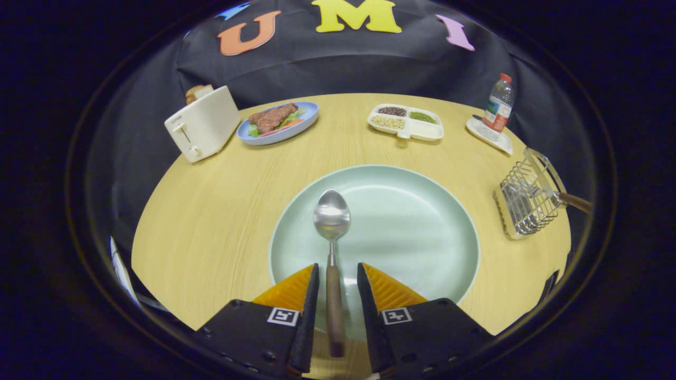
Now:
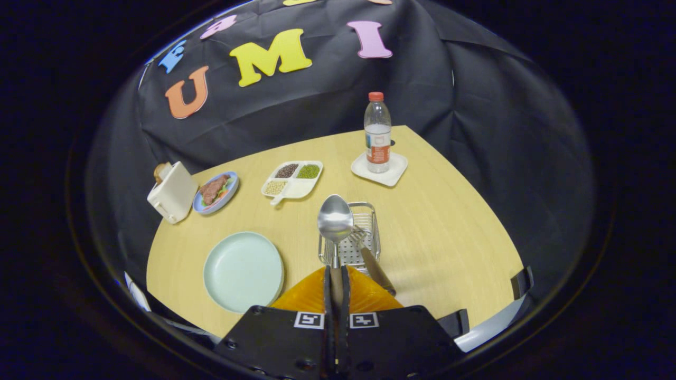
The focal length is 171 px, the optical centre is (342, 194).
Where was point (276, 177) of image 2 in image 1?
[381, 113]
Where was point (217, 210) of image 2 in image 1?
[282, 140]
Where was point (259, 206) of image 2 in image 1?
[365, 139]
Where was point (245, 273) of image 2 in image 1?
[381, 241]
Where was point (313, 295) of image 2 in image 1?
on the gripper
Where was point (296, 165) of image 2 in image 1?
[401, 109]
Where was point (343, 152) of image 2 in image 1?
[443, 113]
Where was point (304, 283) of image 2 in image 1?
on the gripper
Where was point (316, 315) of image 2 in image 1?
on the gripper
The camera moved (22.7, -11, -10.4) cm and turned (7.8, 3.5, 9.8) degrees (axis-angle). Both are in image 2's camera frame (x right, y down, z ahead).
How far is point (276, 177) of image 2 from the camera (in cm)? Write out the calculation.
Same point in image 1: (381, 113)
Lens distortion: too large to triangulate
Depth ~ 47.0 cm
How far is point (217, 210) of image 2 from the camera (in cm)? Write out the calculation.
Same point in image 1: (282, 140)
Lens distortion: too large to triangulate
Depth ~ 41.0 cm
